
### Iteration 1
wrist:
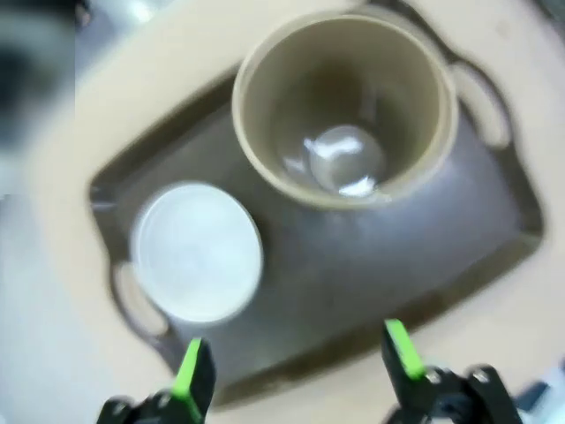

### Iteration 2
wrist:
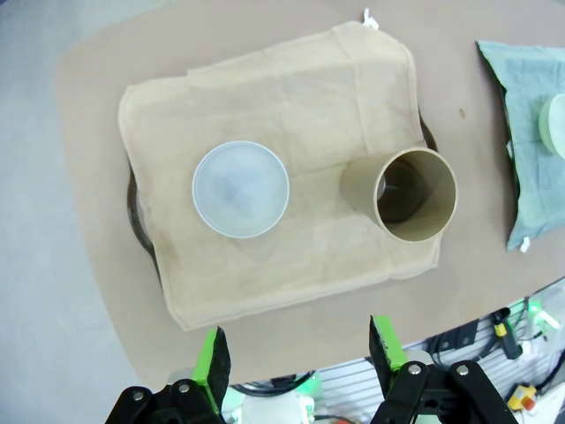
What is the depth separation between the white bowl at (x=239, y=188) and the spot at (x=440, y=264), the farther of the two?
Just about 0.094 m.
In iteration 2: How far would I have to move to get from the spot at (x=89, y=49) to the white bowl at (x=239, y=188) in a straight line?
About 0.305 m, straight-line.
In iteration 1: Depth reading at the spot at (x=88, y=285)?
It's about 0.317 m away.
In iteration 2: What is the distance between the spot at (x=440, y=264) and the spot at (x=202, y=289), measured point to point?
I get 0.392 m.
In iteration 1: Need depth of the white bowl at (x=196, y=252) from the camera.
About 0.287 m from the camera.
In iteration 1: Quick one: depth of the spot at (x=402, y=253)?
About 0.276 m.
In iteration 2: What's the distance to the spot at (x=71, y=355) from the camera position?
I'd estimate 1.051 m.
